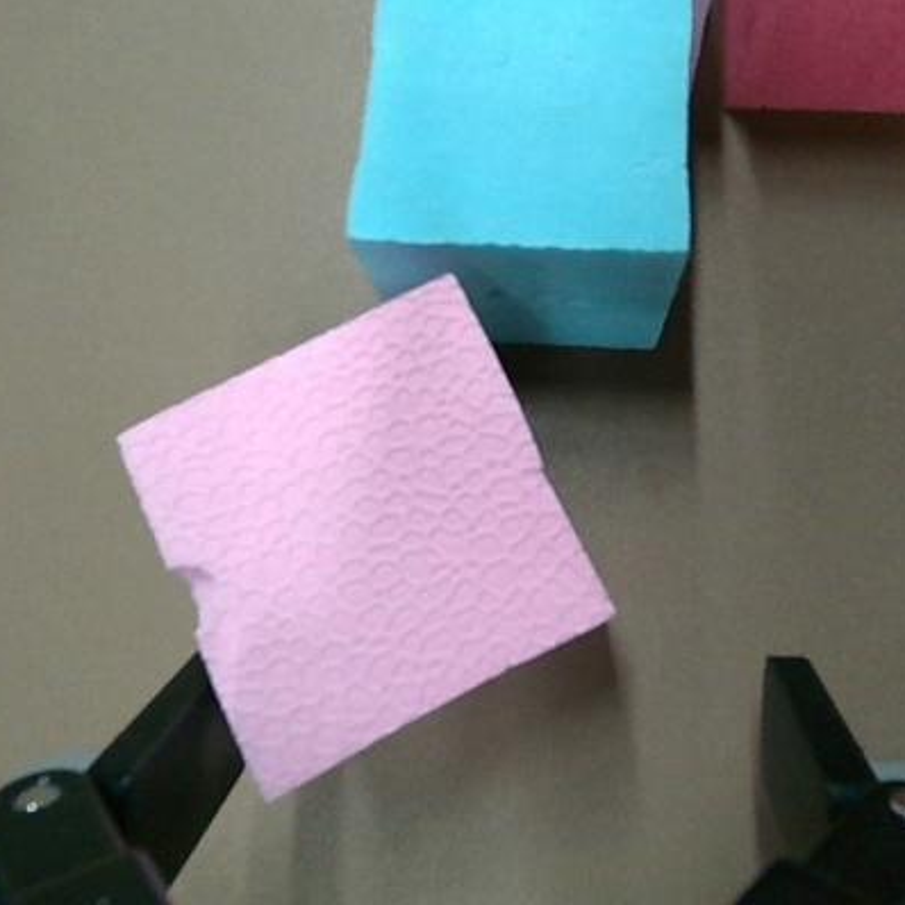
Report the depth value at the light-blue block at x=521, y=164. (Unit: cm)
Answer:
14.9
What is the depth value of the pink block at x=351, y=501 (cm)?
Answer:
13.1
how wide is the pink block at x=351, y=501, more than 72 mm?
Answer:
No
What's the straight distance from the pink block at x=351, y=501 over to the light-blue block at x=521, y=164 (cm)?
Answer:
6.2
